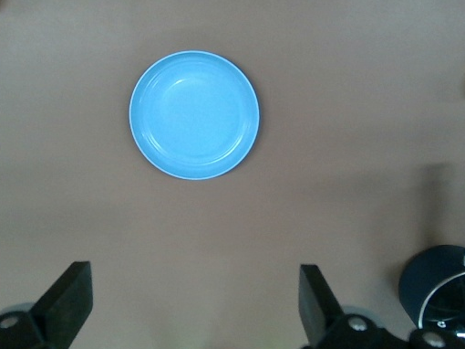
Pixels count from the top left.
- What direction, left or right, puts the gripper in line with the blue plate at [194, 115]? Use a full sentence.
- The side of the gripper that the blue plate at [194, 115] is on is the left.
- Still short of the blue plate at [194, 115] after the jaws advance 69 cm straight ahead?
- no
